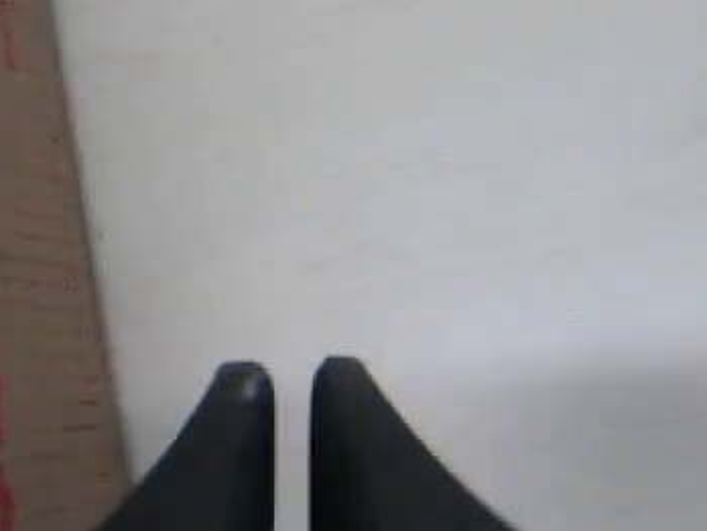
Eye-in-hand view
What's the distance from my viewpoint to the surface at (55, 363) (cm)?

26.2

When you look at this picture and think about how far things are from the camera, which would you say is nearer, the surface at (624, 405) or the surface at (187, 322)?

surface at (624, 405)

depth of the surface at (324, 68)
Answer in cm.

28.3

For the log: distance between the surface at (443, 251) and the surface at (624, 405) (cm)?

5.7

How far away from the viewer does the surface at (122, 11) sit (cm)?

30.5

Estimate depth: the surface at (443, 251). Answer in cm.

26.7

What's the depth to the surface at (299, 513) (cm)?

27.2

